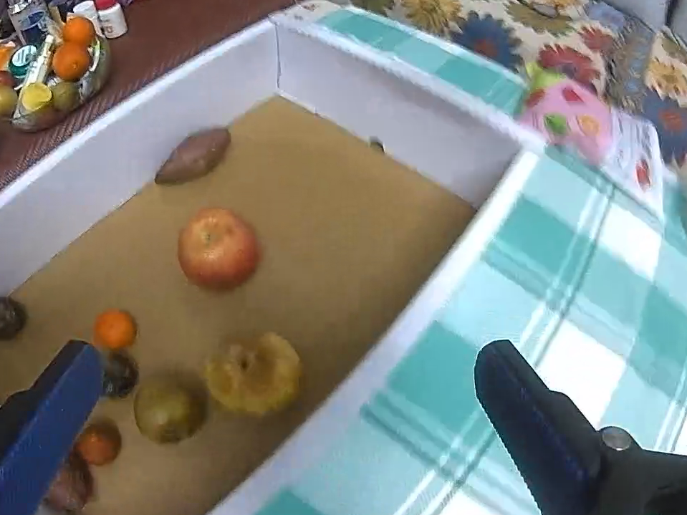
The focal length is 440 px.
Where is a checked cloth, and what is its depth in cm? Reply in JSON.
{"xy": [552, 369], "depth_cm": 30.6}
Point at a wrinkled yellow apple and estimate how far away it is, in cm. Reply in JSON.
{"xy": [253, 372], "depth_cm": 27.9}
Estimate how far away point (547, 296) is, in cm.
34.5
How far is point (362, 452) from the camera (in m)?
0.288
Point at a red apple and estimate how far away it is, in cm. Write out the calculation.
Position in the image: (219, 247)
Endpoints: (178, 248), (261, 248)
Apparent size = 261 - 178 = 83 px
Real size ~ 6.7 cm
Depth = focal length * real size / apparent size = 440 * 6.7 / 83 = 35.5 cm
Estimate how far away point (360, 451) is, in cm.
28.8
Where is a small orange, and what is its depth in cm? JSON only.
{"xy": [115, 327], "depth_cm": 33.5}
